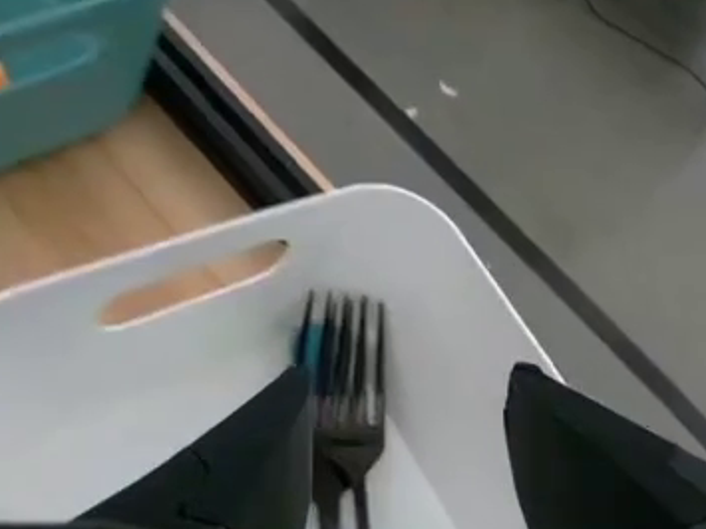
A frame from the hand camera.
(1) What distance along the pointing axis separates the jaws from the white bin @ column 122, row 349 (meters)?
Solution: Approx. 0.065m.
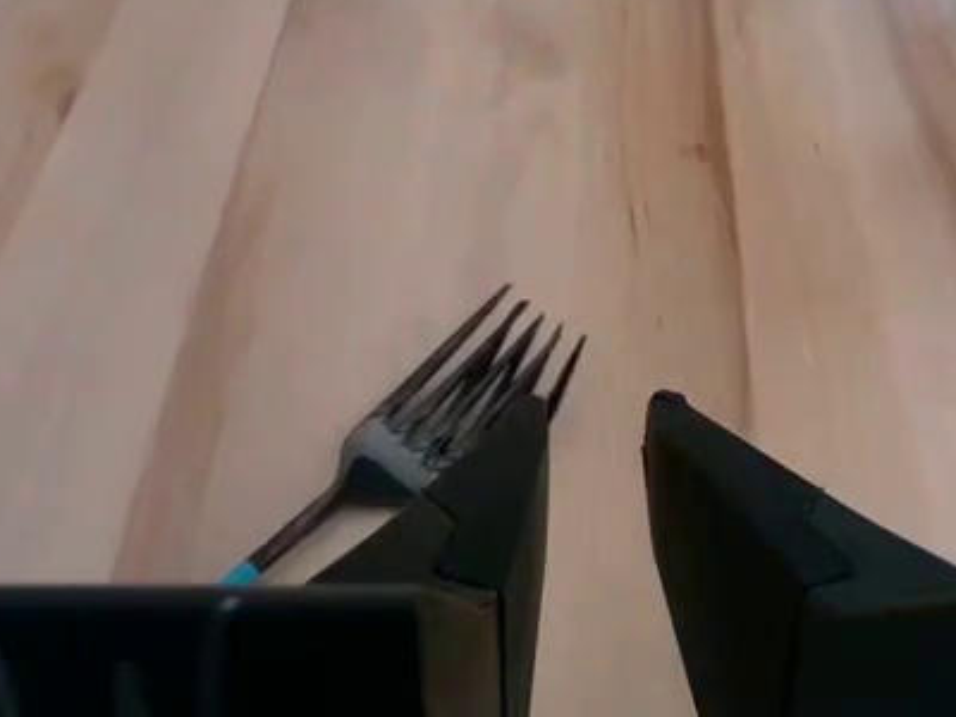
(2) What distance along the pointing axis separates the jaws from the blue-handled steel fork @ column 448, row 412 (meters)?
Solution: Approx. 0.061m.
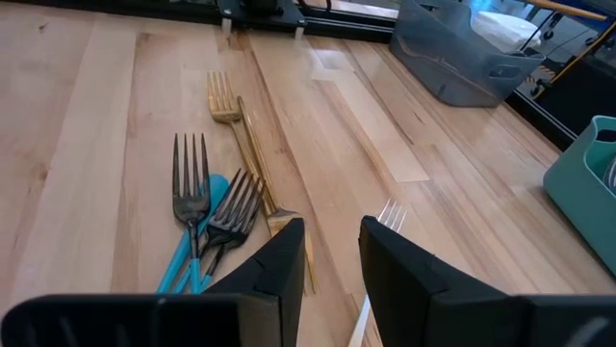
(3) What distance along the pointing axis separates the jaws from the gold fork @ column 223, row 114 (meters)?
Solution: Approx. 0.201m.
